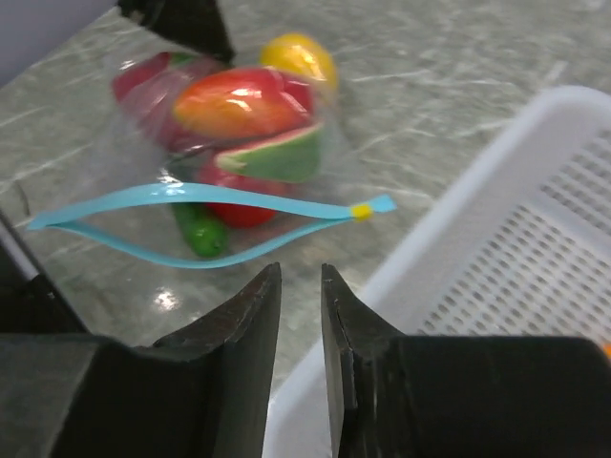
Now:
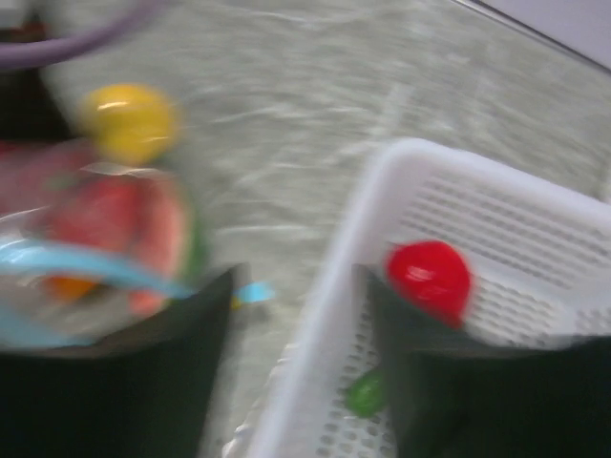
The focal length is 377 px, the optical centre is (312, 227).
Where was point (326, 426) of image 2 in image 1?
hidden
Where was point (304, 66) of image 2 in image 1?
[454, 34]
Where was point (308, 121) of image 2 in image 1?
[450, 91]
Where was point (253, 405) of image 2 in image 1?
hidden
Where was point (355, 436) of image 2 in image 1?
hidden
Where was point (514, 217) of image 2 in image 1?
out of view
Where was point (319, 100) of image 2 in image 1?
[464, 70]
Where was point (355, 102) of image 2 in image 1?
[504, 77]
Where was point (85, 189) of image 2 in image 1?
hidden
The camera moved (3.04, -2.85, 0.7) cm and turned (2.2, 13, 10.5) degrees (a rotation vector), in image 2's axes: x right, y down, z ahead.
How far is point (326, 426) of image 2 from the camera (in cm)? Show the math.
Same point in image 1: hidden, so can't triangulate
Depth by eye ≈ 30.5 cm
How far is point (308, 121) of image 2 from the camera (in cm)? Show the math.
Same point in image 1: (450, 91)
Lens distortion: small
Corrected for the turn = (450, 91) rotated by (-2.2, -13, -10.5) degrees = (335, 99)
Parallax in x = 335 - 308 = 27 px
Pixels from centre = 335 - 312 = 23 px
Depth = (focal length × move right - pixels from centre × move ahead) / parallax = (377 × 3.04 - 23 × 0.7) / 27 = (1146.08 - 16.1) / 27 = 1129.98 / 27 = 41.9 cm
